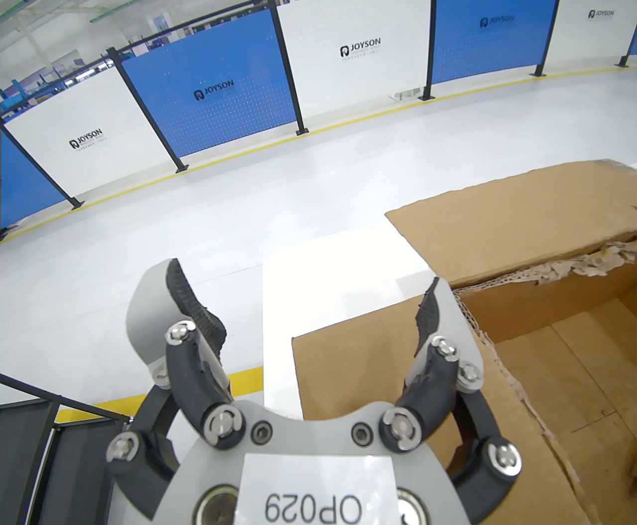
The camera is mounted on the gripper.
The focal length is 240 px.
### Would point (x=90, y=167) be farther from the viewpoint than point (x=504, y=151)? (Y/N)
Y.

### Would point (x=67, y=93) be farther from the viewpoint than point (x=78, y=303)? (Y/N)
Y.

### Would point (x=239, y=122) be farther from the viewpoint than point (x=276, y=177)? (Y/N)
Y.

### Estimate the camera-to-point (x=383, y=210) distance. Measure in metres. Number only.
1.46

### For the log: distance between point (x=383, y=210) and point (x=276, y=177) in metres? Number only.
0.97

